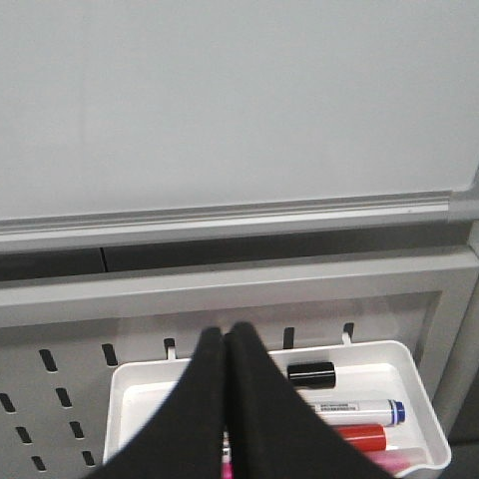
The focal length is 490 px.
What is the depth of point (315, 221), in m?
0.257
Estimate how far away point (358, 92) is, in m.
0.224
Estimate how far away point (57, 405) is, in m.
0.364
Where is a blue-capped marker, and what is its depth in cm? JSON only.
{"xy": [352, 407], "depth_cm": 30.9}
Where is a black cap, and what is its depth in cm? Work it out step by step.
Pixel: (311, 375)
Opposite edges: (311, 363), (311, 388)
Apparent size = 388 - 363 = 25 px
Actual size ≈ 1.7 cm
Depth = focal length · actual size / apparent size = 490 · 1.7 / 25 = 33.3 cm
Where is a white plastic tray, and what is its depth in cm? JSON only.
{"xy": [148, 383], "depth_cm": 32.5}
